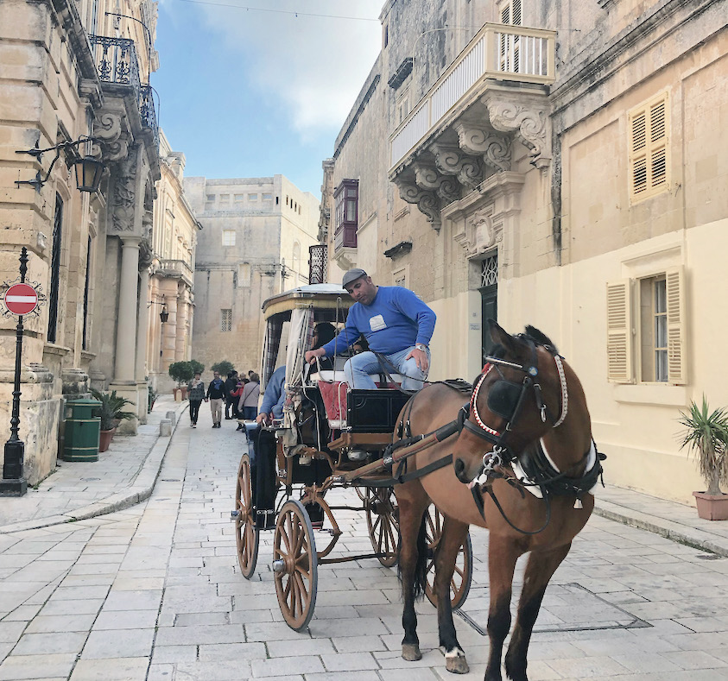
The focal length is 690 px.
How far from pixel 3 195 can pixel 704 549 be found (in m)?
9.47

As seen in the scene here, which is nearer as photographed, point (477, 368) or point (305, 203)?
point (477, 368)

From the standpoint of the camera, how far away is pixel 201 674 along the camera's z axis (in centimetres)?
366

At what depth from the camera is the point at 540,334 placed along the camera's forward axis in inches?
126

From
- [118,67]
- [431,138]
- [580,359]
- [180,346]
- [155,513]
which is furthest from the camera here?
[180,346]

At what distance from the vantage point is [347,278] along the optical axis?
5.00 meters

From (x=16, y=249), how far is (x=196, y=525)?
463 cm

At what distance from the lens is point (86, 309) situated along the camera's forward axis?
52.5ft

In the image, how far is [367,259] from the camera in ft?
77.7

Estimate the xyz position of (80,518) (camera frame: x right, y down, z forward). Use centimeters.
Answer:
(-327, 205, 794)

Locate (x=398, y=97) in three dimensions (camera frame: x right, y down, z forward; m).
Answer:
(1.01, -7.13, 20.14)

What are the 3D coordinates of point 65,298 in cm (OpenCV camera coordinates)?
(-554, -79, 1277)

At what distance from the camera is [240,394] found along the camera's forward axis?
22062 millimetres

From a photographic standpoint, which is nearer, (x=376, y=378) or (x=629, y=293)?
(x=376, y=378)

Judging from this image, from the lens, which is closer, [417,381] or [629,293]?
[417,381]

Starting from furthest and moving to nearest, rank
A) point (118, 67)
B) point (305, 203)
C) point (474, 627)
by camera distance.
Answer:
point (305, 203)
point (118, 67)
point (474, 627)

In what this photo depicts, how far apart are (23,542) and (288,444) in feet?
11.4

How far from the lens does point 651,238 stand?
923 cm

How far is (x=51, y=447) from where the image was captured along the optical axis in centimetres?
1023

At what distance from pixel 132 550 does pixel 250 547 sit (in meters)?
1.68

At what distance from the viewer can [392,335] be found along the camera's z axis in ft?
16.4

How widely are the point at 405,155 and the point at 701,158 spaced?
7.57 metres

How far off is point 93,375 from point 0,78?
29.9 ft
